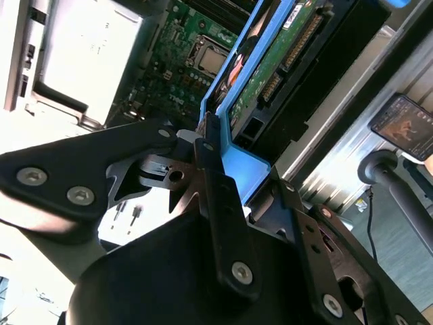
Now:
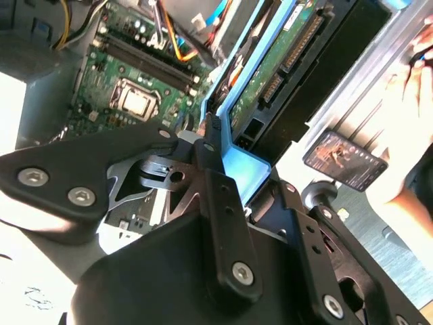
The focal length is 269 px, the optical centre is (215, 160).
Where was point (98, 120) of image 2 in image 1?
[171, 79]
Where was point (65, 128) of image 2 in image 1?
[133, 91]
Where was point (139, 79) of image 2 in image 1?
[219, 35]
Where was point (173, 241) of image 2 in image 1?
on the gripper
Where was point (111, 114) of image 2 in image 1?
[186, 73]
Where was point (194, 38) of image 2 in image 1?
out of view
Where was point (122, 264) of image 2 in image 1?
on the gripper
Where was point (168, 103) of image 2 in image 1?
hidden
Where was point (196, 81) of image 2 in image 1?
hidden
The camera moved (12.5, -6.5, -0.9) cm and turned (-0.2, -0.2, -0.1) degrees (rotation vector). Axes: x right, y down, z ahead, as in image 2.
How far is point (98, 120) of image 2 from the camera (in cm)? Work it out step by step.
Match in image 1: (171, 79)
Lens distortion: small
Without the rotation = (171, 79) rotated by (0.2, 0.2, 0.1) degrees = (172, 78)
Shift in x = 172 - 98 = 74 px
Pixels from centre = 172 - 215 = -43 px
Depth = (focal length * move right - pixels from centre * move ahead) / shift = (269 * 12.5 - (-43) * (-0.9)) / 74 = (3362.5 - 38.7) / 74 = 3323.8 / 74 = 44.9 cm
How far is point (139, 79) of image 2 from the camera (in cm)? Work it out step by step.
Match in image 1: (219, 35)
Lens distortion: small
Without the rotation = (219, 35) rotated by (0.2, 0.2, 0.1) degrees = (220, 34)
Shift in x = 220 - 139 = 81 px
Pixels from centre = 220 - 215 = 5 px
Depth = (focal length * move right - pixels from centre * move ahead) / shift = (269 * 12.5 - 5 * (-0.9)) / 81 = (3362.5 - (-4.5)) / 81 = 3367 / 81 = 41.6 cm
